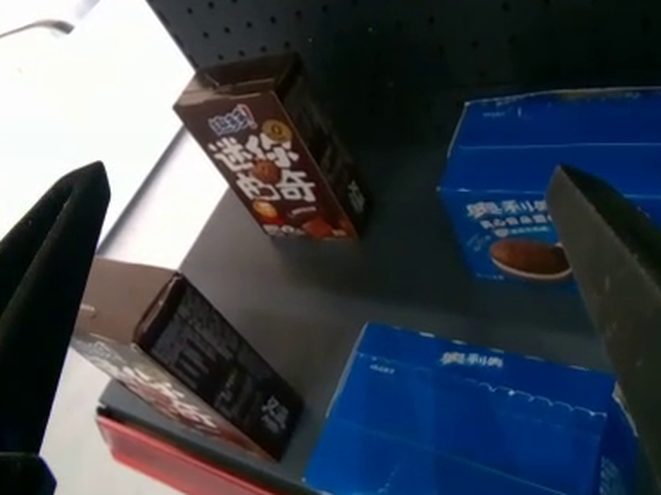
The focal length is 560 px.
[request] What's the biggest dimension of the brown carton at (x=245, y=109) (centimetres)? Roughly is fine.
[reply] approx. 15 centimetres
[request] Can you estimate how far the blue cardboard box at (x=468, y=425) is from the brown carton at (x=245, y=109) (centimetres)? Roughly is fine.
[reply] approx. 23 centimetres
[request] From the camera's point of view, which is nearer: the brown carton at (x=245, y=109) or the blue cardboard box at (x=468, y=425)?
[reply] the blue cardboard box
